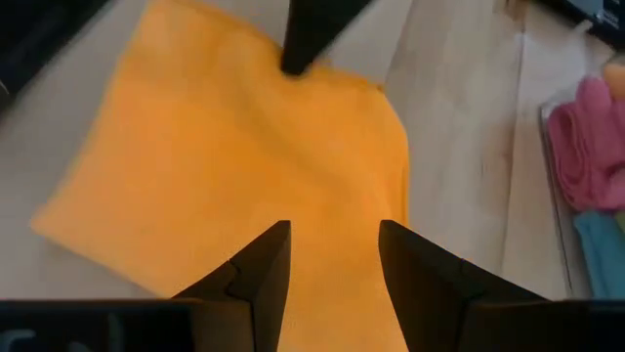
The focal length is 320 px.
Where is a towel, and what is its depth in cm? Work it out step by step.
Position in the image: (587, 136)
Edge pixels: (586, 78), (586, 209)
Apparent span = 209 - 78 = 131 px
Real span: about 11.6 cm
Depth = focal length * real span / apparent span = 320 * 11.6 / 131 = 28.3 cm
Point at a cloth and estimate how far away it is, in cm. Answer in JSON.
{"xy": [230, 147], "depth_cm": 18.8}
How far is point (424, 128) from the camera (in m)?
0.26
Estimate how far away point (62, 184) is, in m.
0.17
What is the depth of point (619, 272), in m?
0.24
